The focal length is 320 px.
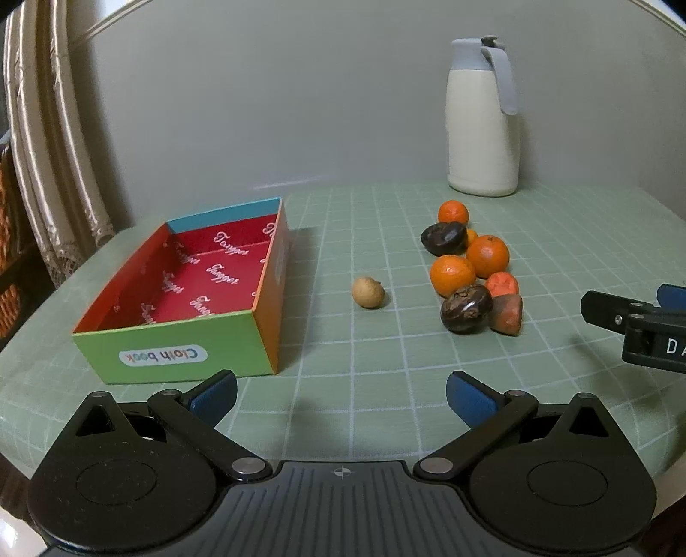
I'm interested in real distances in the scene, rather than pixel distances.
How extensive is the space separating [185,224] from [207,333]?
0.849 ft

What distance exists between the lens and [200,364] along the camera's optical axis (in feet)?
0.701

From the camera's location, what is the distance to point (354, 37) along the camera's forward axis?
44.9 centimetres

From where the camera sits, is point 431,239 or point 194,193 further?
point 194,193

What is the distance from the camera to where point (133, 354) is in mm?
204

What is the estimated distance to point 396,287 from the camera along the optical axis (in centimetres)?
30.3

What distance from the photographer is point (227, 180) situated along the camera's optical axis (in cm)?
62.2

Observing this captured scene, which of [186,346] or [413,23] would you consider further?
[413,23]

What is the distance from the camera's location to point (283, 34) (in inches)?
17.64

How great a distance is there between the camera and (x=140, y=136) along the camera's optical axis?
0.560m

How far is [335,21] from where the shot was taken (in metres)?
0.431

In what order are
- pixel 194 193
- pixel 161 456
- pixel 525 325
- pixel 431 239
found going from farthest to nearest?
1. pixel 194 193
2. pixel 431 239
3. pixel 525 325
4. pixel 161 456

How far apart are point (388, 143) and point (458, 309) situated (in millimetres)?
456

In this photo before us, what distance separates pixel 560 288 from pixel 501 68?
32.2cm

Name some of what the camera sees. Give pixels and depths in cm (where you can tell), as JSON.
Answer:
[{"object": "cream jug", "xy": [482, 120], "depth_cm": 40.7}, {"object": "wicker chair", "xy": [9, 266]}, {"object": "small tan round fruit", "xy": [368, 291], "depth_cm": 26.7}, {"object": "open colourful box", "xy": [193, 334], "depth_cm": 19.7}]

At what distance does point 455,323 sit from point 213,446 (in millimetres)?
199

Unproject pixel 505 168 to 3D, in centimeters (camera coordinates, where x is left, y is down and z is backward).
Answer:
(-26.7, -20.8, -44.8)

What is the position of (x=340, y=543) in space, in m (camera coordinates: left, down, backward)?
(0.000, 0.040, -0.040)
